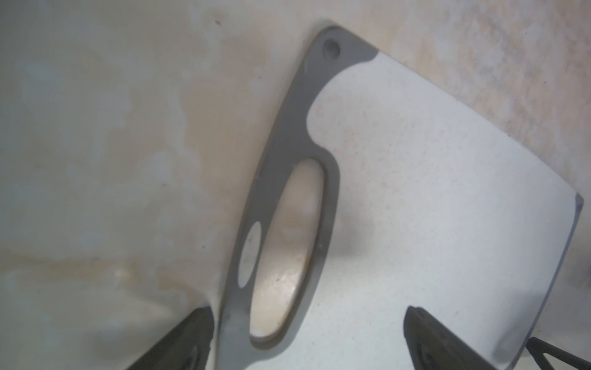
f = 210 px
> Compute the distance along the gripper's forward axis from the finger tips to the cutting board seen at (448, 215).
5.2 cm.
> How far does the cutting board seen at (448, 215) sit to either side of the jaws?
Right 9.6 cm.
